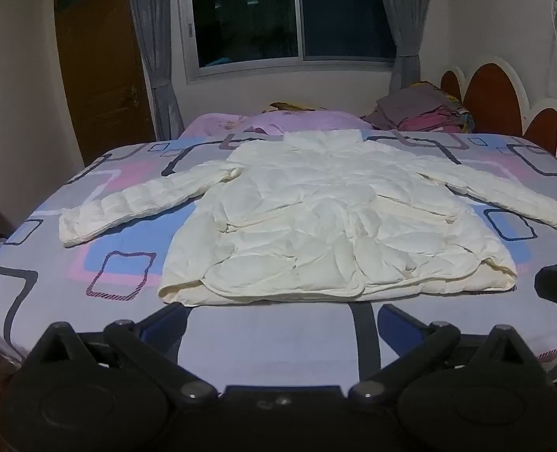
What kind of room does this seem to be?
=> A bedroom
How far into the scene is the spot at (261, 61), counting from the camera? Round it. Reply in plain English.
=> The camera sees the spot at (261, 61) at a depth of 189 centimeters.
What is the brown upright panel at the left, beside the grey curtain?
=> It is a brown door.
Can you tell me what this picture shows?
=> A cream quilted jacket is spread out with its sleeves stretched wide on a patterned bed, with dark gripper parts in the foreground and a curtained window behind.
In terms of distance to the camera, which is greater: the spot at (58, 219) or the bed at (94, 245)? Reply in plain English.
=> For the spot at (58, 219) versus the bed at (94, 245), the deeper object is the spot at (58, 219).
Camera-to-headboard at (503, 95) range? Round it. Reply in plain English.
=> The distance between the lens and the headboard at (503, 95) is 116 centimeters.
